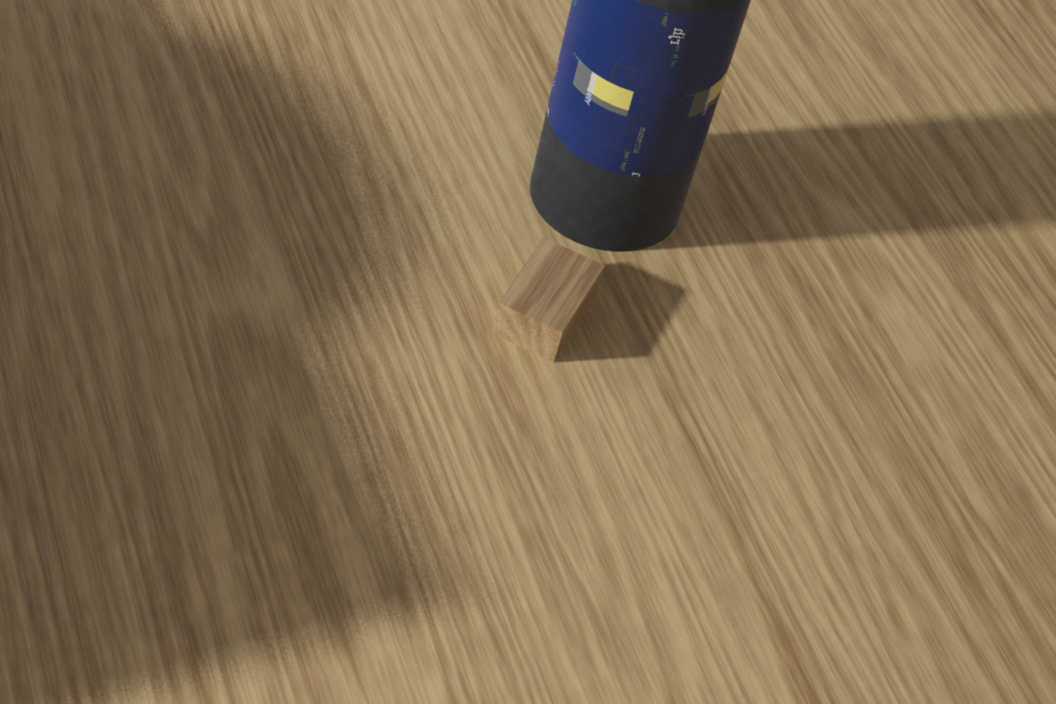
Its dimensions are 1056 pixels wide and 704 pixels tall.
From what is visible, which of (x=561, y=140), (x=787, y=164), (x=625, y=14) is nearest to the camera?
(x=625, y=14)

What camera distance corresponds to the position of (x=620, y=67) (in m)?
0.62

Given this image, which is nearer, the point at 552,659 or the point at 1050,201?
the point at 552,659

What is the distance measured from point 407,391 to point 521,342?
47 mm

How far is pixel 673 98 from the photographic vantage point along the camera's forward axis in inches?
24.75

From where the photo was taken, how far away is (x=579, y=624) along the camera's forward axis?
574mm

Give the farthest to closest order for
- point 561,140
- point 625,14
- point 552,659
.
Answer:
1. point 561,140
2. point 625,14
3. point 552,659

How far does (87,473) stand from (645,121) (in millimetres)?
225

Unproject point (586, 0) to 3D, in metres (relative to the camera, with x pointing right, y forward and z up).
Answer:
(0.020, 0.617, 0.120)

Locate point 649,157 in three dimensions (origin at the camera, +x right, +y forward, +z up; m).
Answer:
(0.044, 0.649, 0.070)

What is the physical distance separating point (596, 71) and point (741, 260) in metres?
0.11

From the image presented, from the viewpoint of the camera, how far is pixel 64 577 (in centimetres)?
55.4

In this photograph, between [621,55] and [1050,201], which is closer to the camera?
[621,55]

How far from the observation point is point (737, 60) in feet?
2.54

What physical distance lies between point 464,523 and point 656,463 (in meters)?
0.07

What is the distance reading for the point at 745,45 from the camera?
0.78 m

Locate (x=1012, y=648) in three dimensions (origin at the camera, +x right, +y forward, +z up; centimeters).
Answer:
(16.0, 59.6, -9.8)

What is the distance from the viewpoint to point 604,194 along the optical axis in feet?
2.18

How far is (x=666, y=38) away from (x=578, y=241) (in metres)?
0.10

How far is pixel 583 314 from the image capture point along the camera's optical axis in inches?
25.99

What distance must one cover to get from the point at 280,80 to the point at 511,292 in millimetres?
148

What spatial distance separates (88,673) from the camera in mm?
534

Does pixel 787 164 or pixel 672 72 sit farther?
pixel 787 164
